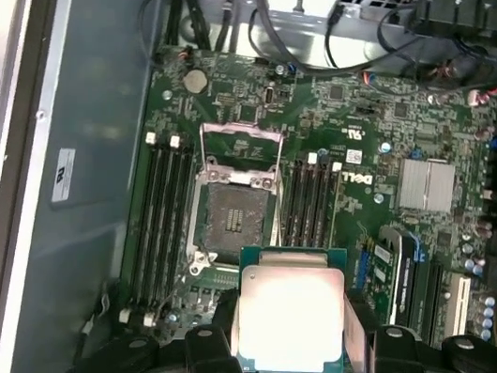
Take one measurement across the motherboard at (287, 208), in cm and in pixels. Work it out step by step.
Actual size ≈ 30.8 cm
Opposite edges: (133, 190), (490, 232)
Size in pixels = √((490 - 133)² + (232 - 190)²) = 359 px
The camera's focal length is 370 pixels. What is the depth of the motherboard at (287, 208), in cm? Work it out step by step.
Distance from the camera = focal length · actual size / size in pixels = 370 · 30.8 / 359 = 31.7 cm
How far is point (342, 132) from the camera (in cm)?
32.5
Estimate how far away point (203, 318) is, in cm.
31.6
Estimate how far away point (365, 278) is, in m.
0.305
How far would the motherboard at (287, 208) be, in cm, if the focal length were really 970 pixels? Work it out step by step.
Distance from the camera = focal length · actual size / size in pixels = 970 · 30.8 / 359 = 83.2 cm
